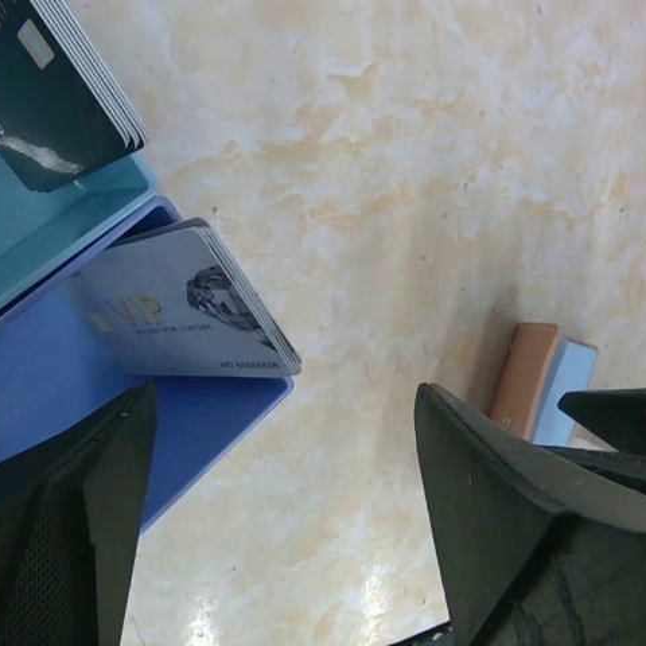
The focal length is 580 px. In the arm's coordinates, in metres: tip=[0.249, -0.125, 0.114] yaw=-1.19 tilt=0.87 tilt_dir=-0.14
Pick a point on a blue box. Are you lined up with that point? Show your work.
Blue box: pixel (30, 373)
Spot straight below the gripper: (219, 368)
Gap right in the picture ≈ -0.050 m
Gap up in the picture ≈ -0.008 m
Picture right, in the arm's axes = (cos(yaw), sin(yaw)) = (cos(-1.19), sin(-1.19)) = (0.372, -0.928)
Picture up, in the arm's axes = (-sin(yaw), cos(yaw)) = (0.928, 0.372)
Move = gap right × picture right + gap up × picture up = -0.050 × (0.372, -0.928) + (-0.008) × (0.928, 0.372) = (-0.026, 0.043) m
Target = tip + move = (0.249, -0.125) + (-0.026, 0.043) = (0.223, -0.082) m
Length of the move = √((-0.026)² + 0.043²) = 0.050 m
Lined up (within 0.02 m)? 0.050 ≥ 0.02, so no
